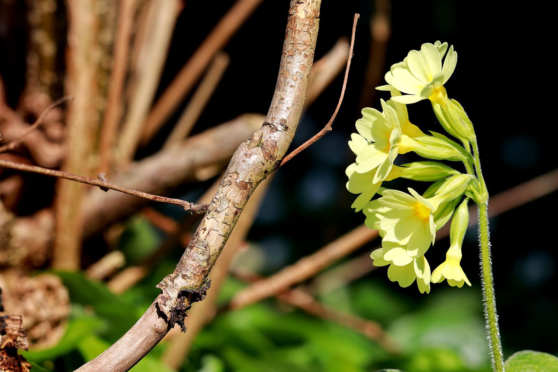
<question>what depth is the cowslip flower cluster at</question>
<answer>19.1 centimeters</answer>
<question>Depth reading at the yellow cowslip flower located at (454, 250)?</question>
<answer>19.1 centimeters</answer>
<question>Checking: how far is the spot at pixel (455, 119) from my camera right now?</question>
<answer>19.4 centimeters</answer>
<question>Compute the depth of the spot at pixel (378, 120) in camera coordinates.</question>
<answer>18.7 centimeters</answer>
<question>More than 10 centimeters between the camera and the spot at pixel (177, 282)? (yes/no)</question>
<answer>Yes</answer>
